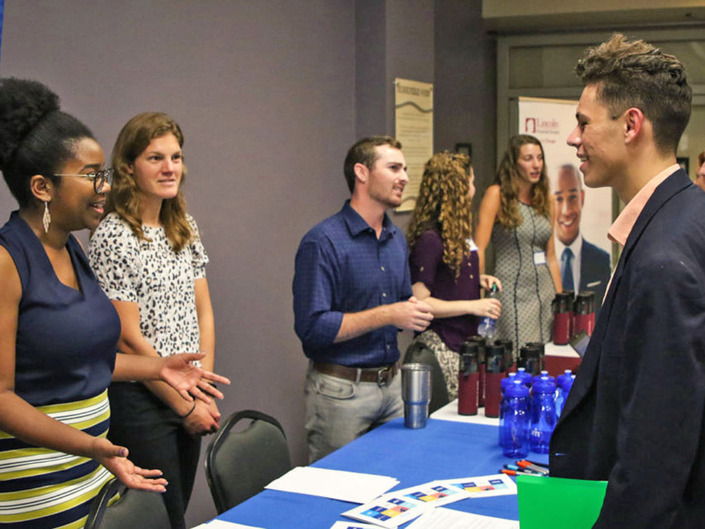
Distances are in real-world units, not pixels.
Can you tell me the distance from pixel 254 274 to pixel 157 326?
1.49 metres

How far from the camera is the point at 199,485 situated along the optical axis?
3745 mm

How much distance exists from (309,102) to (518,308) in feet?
5.67

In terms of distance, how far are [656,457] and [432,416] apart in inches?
66.6

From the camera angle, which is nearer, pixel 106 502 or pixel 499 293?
pixel 106 502

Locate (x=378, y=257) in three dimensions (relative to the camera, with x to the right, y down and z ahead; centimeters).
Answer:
(11, -3, 321)

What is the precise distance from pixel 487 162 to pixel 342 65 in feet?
7.42

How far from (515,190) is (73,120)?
115 inches

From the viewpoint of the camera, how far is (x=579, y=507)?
1329 mm

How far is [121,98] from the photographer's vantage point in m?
3.17

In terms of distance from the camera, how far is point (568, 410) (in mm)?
1404

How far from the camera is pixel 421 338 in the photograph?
3724 mm

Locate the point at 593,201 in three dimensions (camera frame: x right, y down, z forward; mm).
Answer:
(2009, -528, 6530)

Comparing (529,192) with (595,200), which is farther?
(595,200)

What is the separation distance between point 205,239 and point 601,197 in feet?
13.1

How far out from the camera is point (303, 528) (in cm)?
180

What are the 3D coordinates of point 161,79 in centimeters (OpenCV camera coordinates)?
(-83, -81, 339)

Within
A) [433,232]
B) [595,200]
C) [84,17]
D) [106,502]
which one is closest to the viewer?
[106,502]

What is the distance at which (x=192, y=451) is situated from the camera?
2794 millimetres

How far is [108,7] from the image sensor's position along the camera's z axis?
3.10 metres

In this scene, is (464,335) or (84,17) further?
(464,335)

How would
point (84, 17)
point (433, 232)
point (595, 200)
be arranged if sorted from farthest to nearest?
point (595, 200), point (433, 232), point (84, 17)

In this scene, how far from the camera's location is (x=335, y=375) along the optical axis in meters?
3.05
